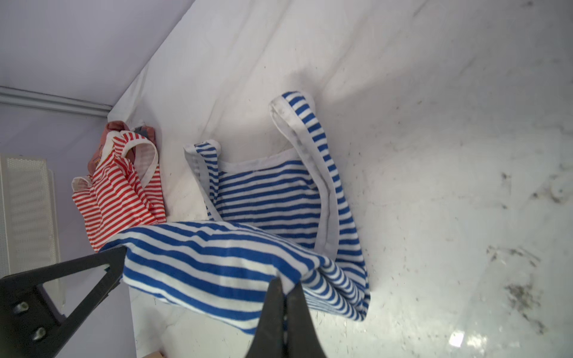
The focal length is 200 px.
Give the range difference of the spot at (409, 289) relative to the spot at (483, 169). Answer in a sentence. Relative to the spot at (483, 169), the spot at (409, 289) is further back by 0.028 meters.
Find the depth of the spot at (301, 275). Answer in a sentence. The picture puts the spot at (301, 275) at a depth of 0.091 meters.
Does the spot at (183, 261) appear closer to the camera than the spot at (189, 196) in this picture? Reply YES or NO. YES
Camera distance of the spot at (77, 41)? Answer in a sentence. The distance between the camera and the spot at (77, 41) comes out to 0.380 meters.
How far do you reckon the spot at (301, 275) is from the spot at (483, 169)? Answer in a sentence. distance from the spot at (301, 275) to the spot at (483, 169) is roughly 0.138 meters
